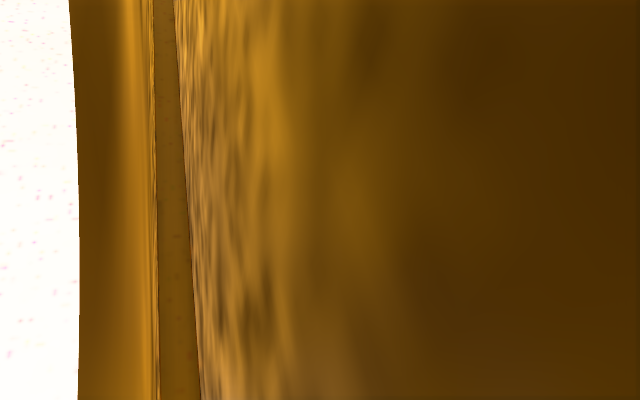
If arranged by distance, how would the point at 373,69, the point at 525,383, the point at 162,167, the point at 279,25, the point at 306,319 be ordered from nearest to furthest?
the point at 525,383
the point at 373,69
the point at 306,319
the point at 279,25
the point at 162,167

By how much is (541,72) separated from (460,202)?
0.025 meters

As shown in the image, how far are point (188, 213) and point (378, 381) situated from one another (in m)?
0.720

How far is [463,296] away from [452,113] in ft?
0.100

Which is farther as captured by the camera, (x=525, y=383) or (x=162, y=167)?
(x=162, y=167)

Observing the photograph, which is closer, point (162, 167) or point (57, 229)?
point (57, 229)

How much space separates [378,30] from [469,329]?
66 millimetres

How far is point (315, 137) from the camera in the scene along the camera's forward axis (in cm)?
15.0

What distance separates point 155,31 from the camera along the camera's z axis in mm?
1123

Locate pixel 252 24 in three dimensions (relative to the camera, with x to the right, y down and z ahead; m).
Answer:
(-0.034, -0.089, 0.242)

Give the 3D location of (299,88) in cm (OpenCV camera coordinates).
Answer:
(-0.7, -3.9, 16.5)

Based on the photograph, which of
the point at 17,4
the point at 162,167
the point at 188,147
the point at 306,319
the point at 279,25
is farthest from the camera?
the point at 17,4

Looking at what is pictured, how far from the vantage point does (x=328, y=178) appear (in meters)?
0.139

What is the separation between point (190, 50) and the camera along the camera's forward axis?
670 mm

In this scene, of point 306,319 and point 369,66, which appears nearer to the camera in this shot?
point 369,66

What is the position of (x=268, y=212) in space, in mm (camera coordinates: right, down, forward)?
(-23, 6, 216)

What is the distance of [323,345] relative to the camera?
146 millimetres

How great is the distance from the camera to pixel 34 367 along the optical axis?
23.24 inches

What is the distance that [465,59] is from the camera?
77mm

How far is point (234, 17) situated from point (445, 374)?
0.268m

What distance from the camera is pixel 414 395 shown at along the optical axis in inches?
3.71

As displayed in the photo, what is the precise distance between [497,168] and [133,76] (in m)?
0.053

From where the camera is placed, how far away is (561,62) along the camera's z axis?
0.058m
